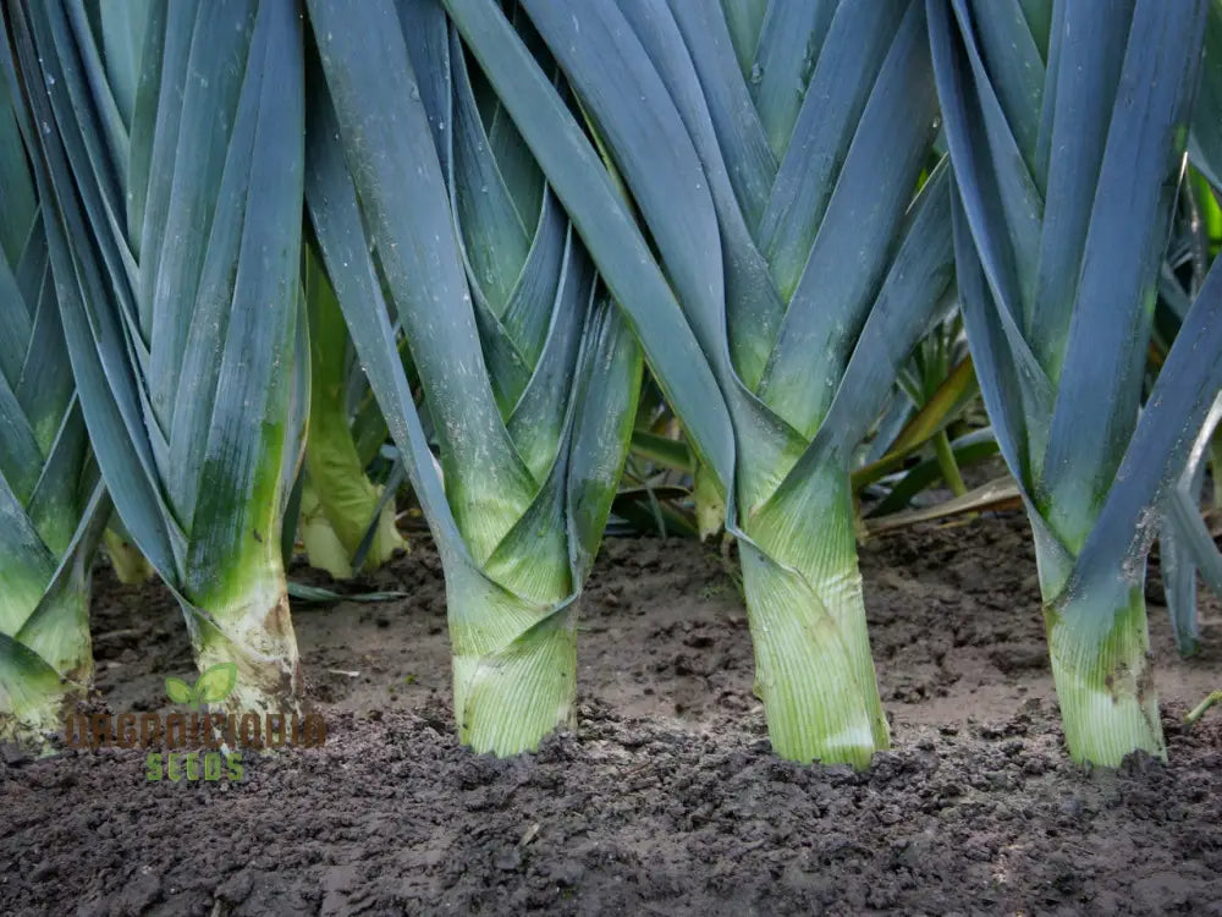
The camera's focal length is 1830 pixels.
The physical width of the white leek base near x=814, y=662 comes out to 40 mm.
Looking through the camera, the white leek base near x=814, y=662 is about 614 mm away.
